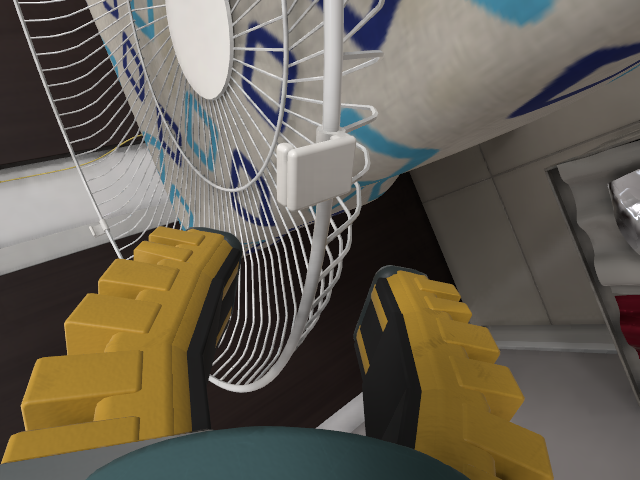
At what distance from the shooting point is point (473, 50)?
0.118m

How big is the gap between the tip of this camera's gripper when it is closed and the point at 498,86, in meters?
0.096

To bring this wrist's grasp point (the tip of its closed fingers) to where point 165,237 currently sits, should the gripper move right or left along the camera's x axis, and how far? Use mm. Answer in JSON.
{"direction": "left", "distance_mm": 36}

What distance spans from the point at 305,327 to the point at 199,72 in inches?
8.60

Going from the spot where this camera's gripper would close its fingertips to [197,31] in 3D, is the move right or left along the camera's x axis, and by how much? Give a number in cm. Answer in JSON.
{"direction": "left", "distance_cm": 7.4}

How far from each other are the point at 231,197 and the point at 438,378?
249mm

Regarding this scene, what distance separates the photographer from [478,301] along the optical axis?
1.058 metres

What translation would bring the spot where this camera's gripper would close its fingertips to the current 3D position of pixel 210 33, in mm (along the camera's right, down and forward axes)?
(-62, -150, 121)

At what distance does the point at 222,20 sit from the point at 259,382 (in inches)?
7.89

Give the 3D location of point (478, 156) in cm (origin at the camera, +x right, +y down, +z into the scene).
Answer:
(38.3, -20.2, 91.8)

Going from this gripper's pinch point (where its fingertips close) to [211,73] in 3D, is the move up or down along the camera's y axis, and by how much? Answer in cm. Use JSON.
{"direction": "up", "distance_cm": 13.2}

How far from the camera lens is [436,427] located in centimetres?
6.9

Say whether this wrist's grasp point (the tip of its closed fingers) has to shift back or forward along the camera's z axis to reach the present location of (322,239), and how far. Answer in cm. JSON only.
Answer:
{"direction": "back", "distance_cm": 2.8}

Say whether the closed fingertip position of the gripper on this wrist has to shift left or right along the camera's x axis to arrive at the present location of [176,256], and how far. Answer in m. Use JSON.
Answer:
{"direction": "left", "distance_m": 0.030}

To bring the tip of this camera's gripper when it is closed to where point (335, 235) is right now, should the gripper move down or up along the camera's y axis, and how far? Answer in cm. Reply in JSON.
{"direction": "up", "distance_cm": 2.2}

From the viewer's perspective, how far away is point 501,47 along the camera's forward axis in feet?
0.371

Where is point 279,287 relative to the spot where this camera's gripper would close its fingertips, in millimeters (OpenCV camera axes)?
(-80, 80, 693)

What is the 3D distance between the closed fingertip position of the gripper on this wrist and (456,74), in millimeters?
92

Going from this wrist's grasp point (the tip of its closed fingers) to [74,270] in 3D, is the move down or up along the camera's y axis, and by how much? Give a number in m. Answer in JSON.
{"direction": "down", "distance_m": 0.029}

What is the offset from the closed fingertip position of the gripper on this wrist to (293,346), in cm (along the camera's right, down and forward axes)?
(-0.3, 1.3, 0.5)
